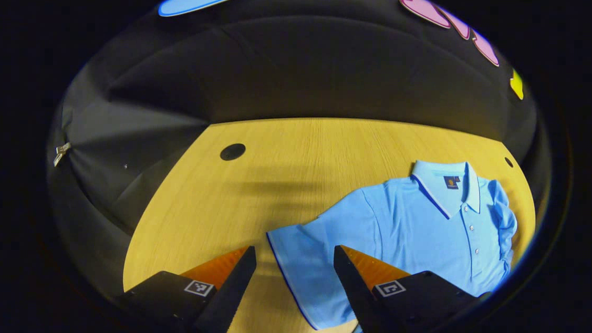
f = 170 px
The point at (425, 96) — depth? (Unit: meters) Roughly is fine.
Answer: 0.24 m, roughly.
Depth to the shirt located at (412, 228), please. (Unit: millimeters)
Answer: Estimated at 162 mm.
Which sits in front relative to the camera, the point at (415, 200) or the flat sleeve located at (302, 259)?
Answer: Closer: the flat sleeve located at (302, 259)
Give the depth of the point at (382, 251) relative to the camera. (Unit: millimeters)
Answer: It's about 148 mm away.
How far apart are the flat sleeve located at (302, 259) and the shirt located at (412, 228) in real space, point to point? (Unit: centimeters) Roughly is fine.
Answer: I get 14 cm.
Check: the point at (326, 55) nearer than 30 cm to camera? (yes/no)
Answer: yes
